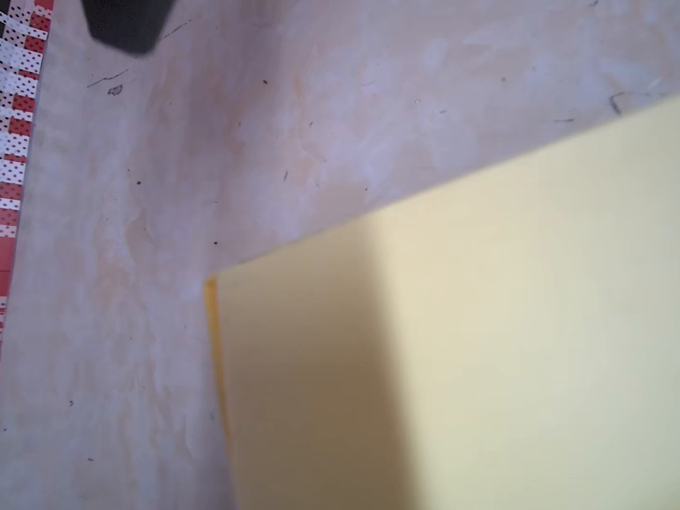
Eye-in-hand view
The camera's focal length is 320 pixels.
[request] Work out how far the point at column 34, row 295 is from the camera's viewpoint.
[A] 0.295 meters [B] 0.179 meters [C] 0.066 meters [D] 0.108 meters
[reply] A
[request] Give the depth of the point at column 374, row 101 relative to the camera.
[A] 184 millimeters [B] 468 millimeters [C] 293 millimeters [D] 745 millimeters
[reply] A
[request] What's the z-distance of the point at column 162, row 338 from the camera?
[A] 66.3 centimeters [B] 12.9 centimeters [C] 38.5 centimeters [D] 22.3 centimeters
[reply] D
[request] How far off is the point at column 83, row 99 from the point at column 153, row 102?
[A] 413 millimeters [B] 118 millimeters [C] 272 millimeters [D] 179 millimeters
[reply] B
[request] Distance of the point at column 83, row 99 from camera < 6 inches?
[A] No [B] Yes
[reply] A
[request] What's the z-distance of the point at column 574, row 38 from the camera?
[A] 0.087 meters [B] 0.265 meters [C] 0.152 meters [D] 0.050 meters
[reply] C
